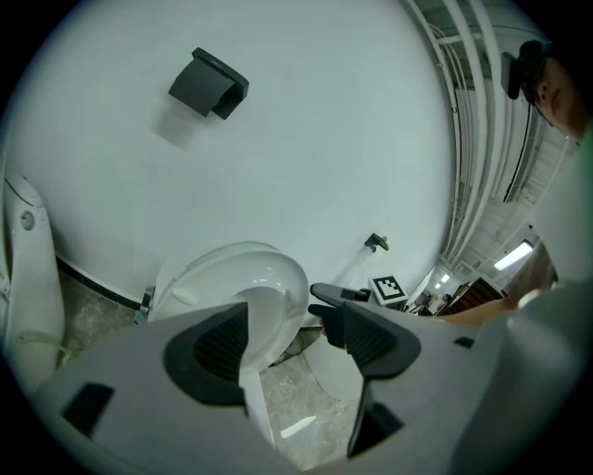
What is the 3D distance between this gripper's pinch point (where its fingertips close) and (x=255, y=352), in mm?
441

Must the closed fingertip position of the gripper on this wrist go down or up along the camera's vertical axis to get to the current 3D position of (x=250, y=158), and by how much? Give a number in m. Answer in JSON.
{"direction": "up", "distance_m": 0.305}

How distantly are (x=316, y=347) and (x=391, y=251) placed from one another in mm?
1055

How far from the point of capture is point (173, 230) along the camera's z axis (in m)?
0.402

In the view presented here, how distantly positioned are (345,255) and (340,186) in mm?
451

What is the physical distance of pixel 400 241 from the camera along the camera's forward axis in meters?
1.139

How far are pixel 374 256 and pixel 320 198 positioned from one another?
53.0 cm

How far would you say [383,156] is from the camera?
584mm

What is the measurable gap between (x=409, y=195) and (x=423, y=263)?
2.284 meters

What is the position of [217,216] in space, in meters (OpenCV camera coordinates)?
(-0.277, -0.072, 0.449)

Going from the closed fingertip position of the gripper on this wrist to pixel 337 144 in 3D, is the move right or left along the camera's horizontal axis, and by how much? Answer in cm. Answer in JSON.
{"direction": "right", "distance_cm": 15.2}

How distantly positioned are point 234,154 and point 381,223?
90.8cm

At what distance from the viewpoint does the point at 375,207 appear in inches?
29.42

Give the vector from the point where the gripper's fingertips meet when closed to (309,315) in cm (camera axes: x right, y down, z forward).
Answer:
(10.8, 62.7, 100.3)

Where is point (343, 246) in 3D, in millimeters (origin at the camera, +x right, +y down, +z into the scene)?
(275, 54, 799)

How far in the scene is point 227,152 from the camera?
0.363m

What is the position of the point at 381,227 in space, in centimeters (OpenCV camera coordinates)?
(58.3, -6.5, 87.6)

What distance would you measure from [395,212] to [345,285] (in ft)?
2.211

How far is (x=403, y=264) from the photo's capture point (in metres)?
1.544

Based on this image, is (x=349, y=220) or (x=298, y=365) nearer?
(x=349, y=220)

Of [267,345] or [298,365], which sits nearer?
[267,345]

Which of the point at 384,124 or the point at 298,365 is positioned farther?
the point at 298,365

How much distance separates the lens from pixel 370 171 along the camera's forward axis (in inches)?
23.61

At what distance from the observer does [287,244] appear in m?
0.632

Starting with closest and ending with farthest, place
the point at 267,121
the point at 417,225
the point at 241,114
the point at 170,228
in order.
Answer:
the point at 241,114
the point at 267,121
the point at 170,228
the point at 417,225

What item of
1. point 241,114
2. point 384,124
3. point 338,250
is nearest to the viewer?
point 241,114

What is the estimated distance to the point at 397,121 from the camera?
1.648ft
